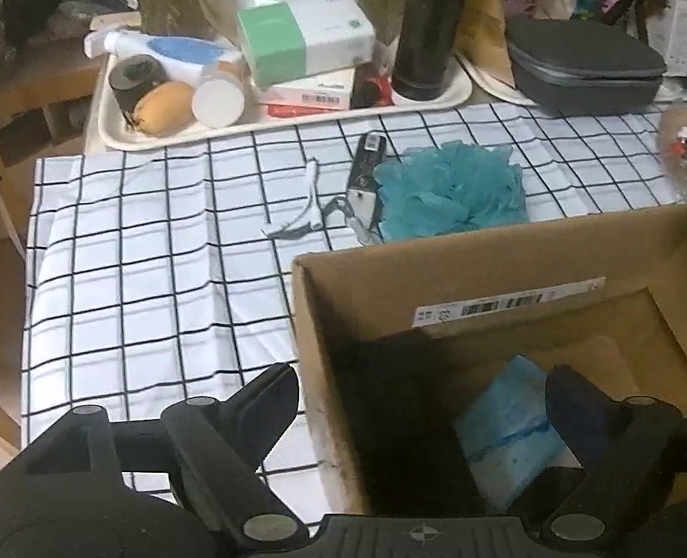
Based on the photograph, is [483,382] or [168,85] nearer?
[483,382]

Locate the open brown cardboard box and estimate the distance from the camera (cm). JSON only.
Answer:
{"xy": [567, 292], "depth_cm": 29.3}

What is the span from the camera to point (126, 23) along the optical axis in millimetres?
605

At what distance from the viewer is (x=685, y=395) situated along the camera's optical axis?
0.30m

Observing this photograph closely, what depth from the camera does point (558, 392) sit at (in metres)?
0.12

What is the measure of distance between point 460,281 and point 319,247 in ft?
0.65

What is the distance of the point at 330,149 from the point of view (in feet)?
1.67

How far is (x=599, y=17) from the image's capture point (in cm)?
64.7

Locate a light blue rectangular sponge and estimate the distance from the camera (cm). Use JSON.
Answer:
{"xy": [511, 432], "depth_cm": 31.9}

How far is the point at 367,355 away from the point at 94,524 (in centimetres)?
22.8

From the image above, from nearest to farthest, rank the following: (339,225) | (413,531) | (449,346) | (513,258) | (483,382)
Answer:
(413,531) → (513,258) → (449,346) → (483,382) → (339,225)

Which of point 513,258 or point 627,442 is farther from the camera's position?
point 513,258

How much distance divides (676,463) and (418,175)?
326 mm

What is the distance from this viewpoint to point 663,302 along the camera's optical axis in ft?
1.02

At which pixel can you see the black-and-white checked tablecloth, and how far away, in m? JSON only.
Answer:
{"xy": [148, 265], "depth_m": 0.419}

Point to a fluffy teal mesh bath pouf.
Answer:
(449, 198)

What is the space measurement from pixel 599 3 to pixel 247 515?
81.7cm

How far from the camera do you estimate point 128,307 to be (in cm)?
39.5

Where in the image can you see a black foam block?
(407,418)

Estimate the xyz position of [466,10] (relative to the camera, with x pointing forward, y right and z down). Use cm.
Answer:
(55.0, 14.0, -32.3)

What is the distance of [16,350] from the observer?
0.89 metres

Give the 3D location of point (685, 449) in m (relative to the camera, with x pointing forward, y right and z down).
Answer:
(0.078, 0.062, 0.033)
